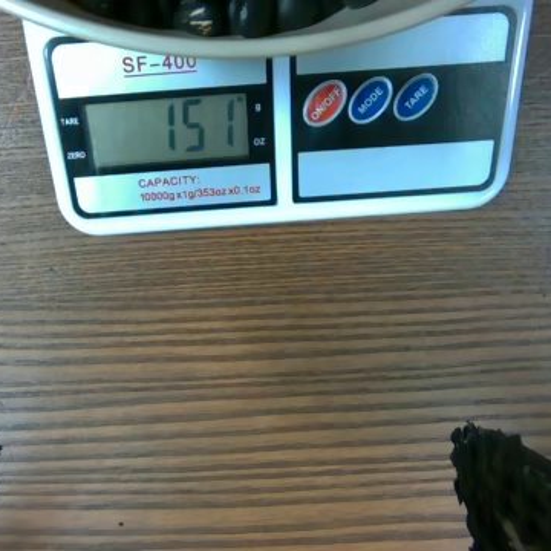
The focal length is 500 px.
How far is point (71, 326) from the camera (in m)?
0.195
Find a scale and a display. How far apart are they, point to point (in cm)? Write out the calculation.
Scale: at (363, 129), depth ≈ 15.8 cm
Display: at (176, 129), depth ≈ 15.7 cm
Offset in the image plane ≈ 5.9 cm
Depth offset = 15.8 − 15.7 = 0.1 cm
Distance = √(offset in the image plane² + depth offset²) = √(5.9² + 0.1²) = 5.9 cm
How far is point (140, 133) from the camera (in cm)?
15.7
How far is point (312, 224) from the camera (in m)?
0.186
